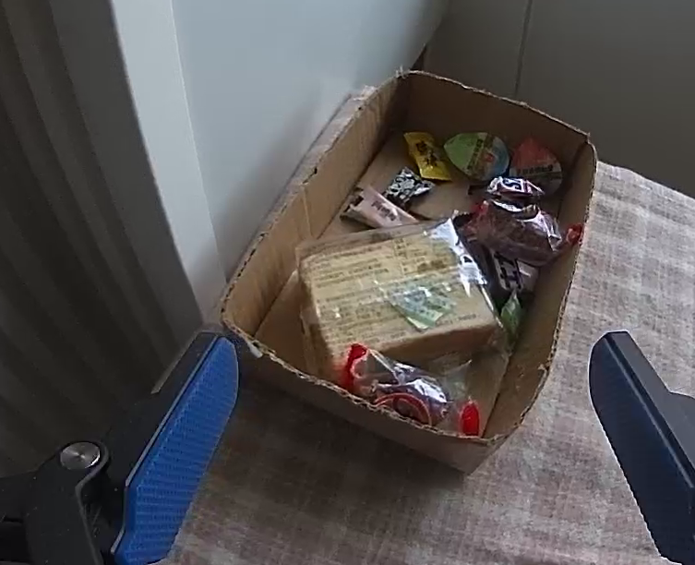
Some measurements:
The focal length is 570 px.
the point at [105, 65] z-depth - 20 cm.
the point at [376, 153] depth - 45 cm.
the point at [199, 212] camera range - 32 cm.
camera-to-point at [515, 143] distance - 43 cm.
